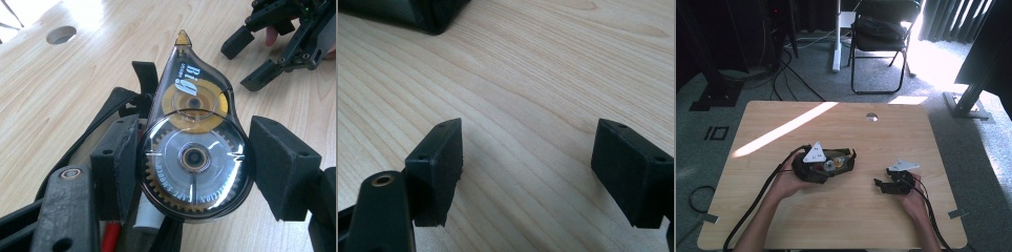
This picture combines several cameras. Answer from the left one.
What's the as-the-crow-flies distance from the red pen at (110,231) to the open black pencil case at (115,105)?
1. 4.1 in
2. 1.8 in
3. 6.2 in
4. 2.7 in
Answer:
1
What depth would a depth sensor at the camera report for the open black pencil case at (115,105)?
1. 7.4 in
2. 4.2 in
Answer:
1
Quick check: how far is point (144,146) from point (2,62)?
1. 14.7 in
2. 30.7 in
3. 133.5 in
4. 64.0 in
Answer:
1
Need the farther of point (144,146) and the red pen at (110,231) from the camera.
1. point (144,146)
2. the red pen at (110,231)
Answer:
2
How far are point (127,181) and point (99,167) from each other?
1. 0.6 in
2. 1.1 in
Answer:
1
